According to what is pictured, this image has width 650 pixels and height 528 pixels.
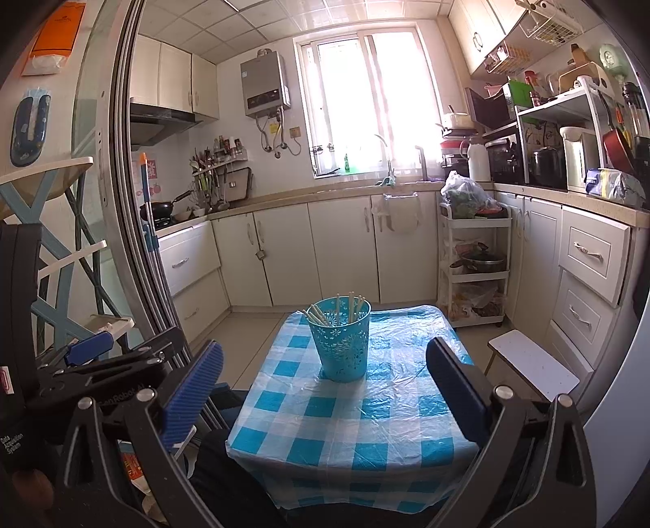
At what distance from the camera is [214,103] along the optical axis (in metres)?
1.67

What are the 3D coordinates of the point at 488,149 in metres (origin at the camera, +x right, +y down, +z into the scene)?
(1.061, -0.803, 1.227)

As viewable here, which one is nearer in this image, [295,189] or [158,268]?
[158,268]

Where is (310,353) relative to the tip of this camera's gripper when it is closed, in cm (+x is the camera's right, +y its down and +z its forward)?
(-4.0, 17.4, 49.2)

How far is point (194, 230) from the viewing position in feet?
4.59

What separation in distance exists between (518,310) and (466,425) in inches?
50.45

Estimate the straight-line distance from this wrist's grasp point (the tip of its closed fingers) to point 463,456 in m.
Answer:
0.36

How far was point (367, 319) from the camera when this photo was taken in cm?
47.6

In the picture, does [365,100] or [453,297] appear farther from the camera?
[365,100]

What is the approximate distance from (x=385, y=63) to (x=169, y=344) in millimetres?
2262

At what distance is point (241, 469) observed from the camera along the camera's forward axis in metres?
0.34

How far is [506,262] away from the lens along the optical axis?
1044 millimetres

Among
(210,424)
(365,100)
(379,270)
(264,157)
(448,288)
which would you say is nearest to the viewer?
(210,424)

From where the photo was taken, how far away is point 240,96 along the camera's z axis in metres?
1.67

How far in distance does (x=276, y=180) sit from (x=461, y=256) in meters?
1.49

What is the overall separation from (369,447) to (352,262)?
3.924 ft

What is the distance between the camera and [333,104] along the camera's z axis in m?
1.68

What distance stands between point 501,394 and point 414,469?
35.3 centimetres

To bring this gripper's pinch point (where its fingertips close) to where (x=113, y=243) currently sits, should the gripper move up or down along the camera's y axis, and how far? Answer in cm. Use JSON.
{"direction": "up", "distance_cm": 10.2}

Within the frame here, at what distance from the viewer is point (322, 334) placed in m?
0.46

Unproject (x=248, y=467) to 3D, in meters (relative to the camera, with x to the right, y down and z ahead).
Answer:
(-0.142, 0.357, 0.337)

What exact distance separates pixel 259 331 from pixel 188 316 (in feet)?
1.56

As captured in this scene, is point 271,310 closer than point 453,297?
No

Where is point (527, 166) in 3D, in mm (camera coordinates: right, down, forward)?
(1078, -564, 915)

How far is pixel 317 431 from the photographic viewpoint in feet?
1.27

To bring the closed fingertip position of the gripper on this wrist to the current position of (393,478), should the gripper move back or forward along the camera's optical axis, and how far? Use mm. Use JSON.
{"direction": "forward", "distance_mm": 164}

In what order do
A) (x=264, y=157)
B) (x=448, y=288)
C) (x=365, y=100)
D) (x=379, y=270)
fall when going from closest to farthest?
(x=448, y=288) → (x=379, y=270) → (x=365, y=100) → (x=264, y=157)
